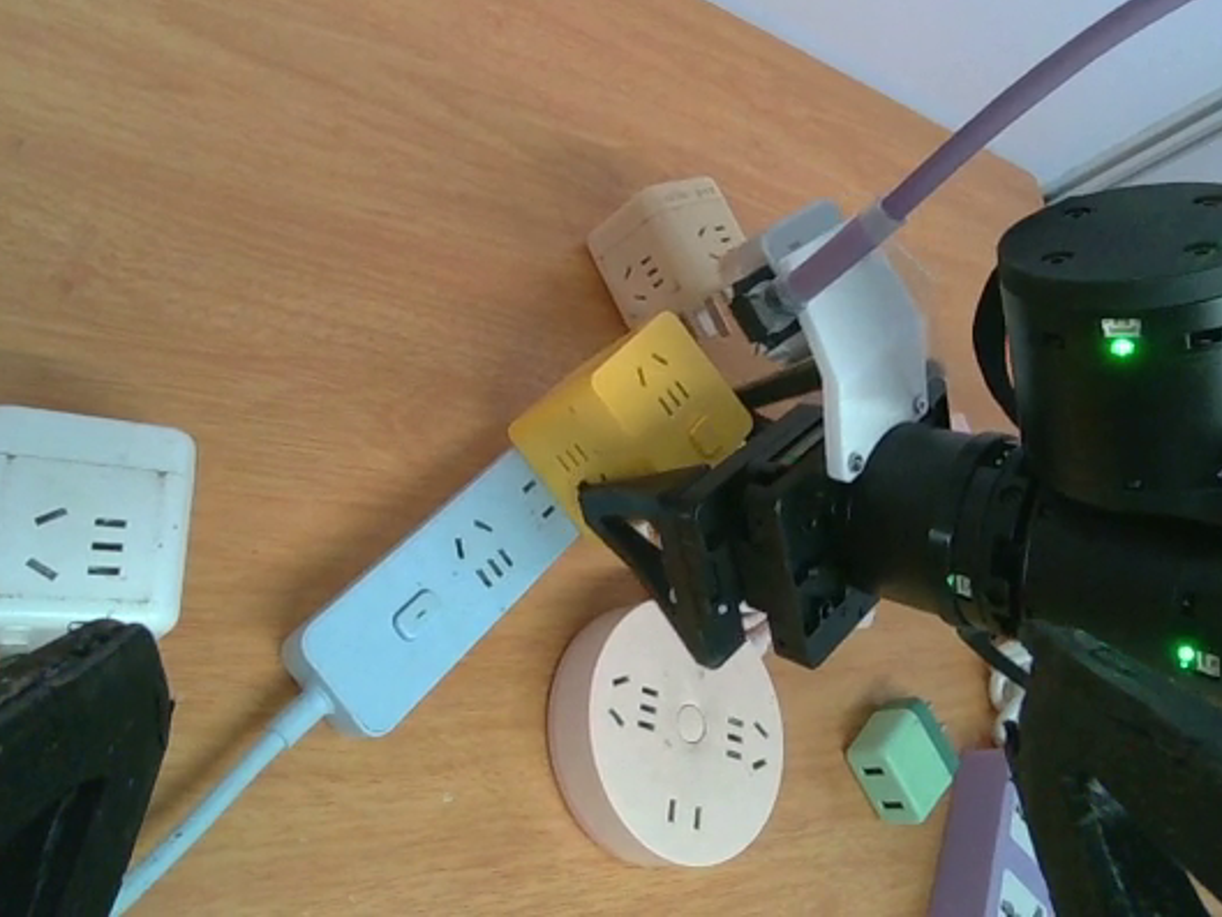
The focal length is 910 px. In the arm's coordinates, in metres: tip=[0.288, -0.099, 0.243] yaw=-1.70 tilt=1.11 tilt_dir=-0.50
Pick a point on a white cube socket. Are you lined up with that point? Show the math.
White cube socket: pixel (68, 513)
Spot straight below the gripper: (113, 803)
Error right in the picture ~ -0.038 m
Error up in the picture ~ 0.063 m
Picture right, in the arm's axes = (cos(yaw), sin(yaw)) = (cos(-1.70), sin(-1.70)) = (-0.129, -0.992)
Picture up, in the arm's axes = (-sin(yaw), cos(yaw)) = (0.992, -0.129)
Move = error right * picture right + error up * picture up = -0.038 * (-0.129, -0.992) + 0.063 * (0.992, -0.129) = (0.067, 0.030) m
Target = tip + move = (0.288, -0.099) + (0.067, 0.030) = (0.355, -0.069) m
Length of the move = sqrt(0.067**2 + 0.030**2) = 0.073 m
Lined up (within 0.02 m)? 0.073 >= 0.02, so no
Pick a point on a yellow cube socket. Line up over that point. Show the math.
Yellow cube socket: pixel (647, 407)
Spot straight below the gripper: (113, 803)
Error right in the picture ~ 0.132 m
Error up in the picture ~ 0.133 m
Picture right, in the arm's axes = (cos(yaw), sin(yaw)) = (cos(-1.70), sin(-1.70)) = (-0.129, -0.992)
Picture up, in the arm's axes = (-sin(yaw), cos(yaw)) = (0.992, -0.129)
Move = error right * picture right + error up * picture up = 0.132 * (-0.129, -0.992) + 0.133 * (0.992, -0.129) = (0.115, -0.148) m
Target = tip + move = (0.288, -0.099) + (0.115, -0.148) = (0.403, -0.247) m
Length of the move = sqrt(0.115**2 + (-0.148)**2) = 0.187 m
Already lined up (within 0.02 m)? 0.187 >= 0.02, so no
